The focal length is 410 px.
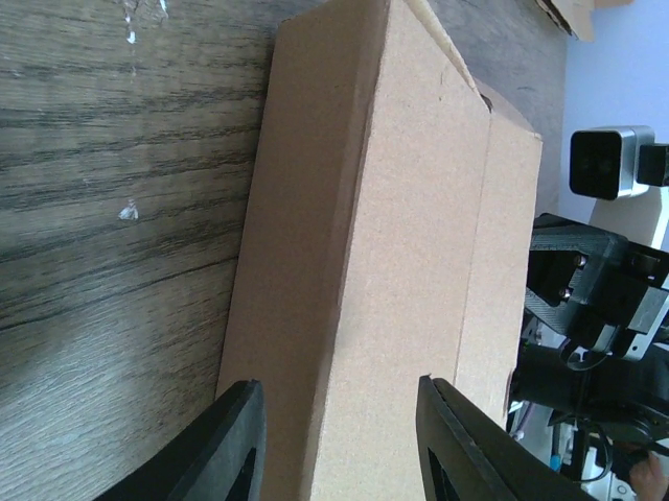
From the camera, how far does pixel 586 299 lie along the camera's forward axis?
243 mm

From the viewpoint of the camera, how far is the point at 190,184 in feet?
0.423

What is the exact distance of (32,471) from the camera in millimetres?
102

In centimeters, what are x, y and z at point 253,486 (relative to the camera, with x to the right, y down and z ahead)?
(-1.8, 5.0, 8.6)

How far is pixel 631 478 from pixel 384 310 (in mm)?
1498

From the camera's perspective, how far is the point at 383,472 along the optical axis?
0.136 m

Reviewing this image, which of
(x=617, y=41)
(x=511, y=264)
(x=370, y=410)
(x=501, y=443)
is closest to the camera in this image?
(x=501, y=443)

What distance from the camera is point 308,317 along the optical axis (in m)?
0.116

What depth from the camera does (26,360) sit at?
0.322 ft

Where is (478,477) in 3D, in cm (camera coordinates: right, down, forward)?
(2.0, 3.3, 5.9)

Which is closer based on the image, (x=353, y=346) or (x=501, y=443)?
(x=501, y=443)

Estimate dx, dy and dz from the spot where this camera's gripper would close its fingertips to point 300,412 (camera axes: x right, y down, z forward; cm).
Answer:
(-1.1, 0.9, 1.8)

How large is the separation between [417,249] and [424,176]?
25mm

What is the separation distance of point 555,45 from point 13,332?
609 millimetres

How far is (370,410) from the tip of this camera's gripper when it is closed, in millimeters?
36

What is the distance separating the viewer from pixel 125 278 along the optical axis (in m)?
0.115

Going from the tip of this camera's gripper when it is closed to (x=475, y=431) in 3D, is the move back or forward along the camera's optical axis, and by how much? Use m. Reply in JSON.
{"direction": "back", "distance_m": 0.029}

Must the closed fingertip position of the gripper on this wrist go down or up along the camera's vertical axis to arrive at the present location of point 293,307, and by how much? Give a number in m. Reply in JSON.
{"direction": "up", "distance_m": 0.019}

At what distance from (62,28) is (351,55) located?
0.240 feet

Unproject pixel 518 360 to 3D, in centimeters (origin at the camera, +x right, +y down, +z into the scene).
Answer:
(19.1, 11.3, 43.2)

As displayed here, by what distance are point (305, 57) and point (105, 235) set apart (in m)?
0.081

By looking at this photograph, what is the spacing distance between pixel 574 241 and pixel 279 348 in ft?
0.640

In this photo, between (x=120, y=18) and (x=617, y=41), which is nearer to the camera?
(x=120, y=18)

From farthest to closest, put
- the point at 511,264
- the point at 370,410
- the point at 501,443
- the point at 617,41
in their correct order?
the point at 617,41, the point at 511,264, the point at 370,410, the point at 501,443

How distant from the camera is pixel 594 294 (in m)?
0.243

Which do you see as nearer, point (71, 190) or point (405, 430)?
point (71, 190)

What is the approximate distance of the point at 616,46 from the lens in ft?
1.859
